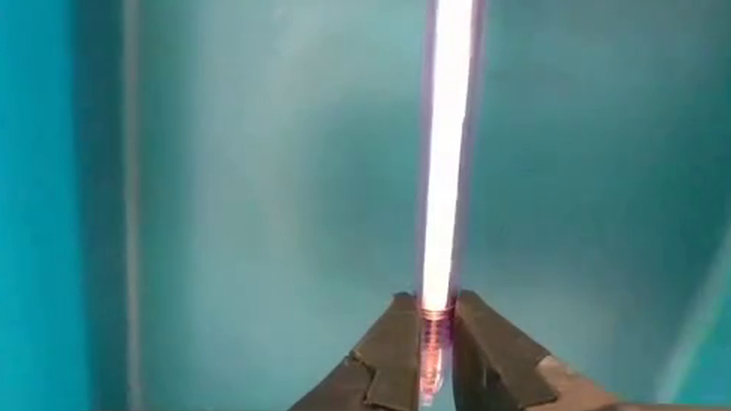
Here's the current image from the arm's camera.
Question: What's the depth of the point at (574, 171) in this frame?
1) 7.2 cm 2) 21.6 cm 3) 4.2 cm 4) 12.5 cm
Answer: 4)

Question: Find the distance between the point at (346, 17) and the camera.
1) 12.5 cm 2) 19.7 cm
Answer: 1)

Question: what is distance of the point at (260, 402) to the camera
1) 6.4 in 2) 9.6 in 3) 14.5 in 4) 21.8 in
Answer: 1)

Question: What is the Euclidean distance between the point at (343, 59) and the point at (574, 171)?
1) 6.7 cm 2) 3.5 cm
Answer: 1)

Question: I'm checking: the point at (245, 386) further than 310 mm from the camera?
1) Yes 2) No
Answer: 2)

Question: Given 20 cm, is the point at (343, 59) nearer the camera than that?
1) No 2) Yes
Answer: 2)

